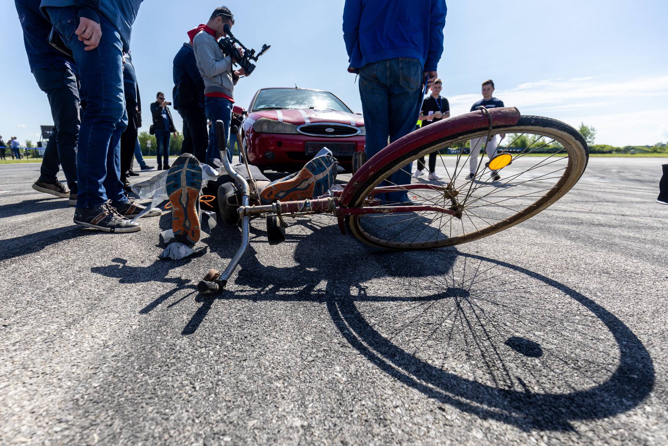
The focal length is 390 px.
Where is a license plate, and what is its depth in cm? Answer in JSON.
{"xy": [332, 147], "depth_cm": 427.7}
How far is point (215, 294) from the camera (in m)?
1.850
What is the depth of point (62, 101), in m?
3.174
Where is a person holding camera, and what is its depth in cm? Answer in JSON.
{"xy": [216, 74], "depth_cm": 390.4}
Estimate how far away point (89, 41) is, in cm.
249.8
